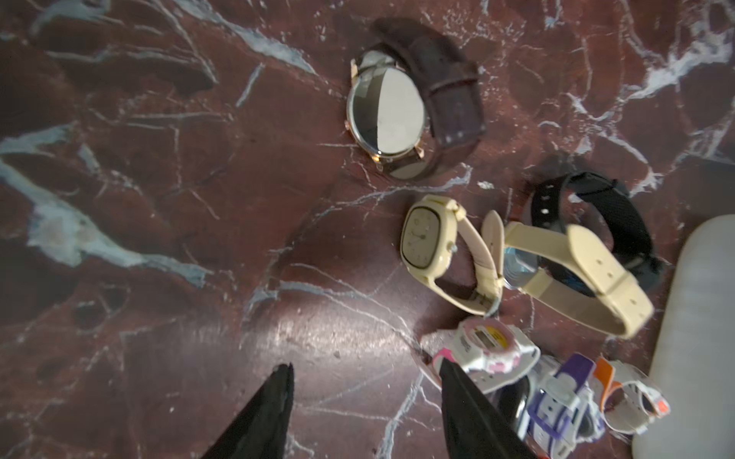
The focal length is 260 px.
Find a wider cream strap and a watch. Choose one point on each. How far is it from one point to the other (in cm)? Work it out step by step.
Wider cream strap: pixel (616, 313), depth ≈ 11.2 cm
Watch: pixel (435, 217), depth ≈ 12.0 cm
Offset in the image plane ≈ 8.6 cm
Depth offset = 12.0 - 11.2 = 0.8 cm
Distance = √(offset in the image plane² + depth offset²) = √(8.6² + 0.8²) = 8.6 cm
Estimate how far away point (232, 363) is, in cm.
12.9
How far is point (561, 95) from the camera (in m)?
0.160
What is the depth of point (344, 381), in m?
0.146
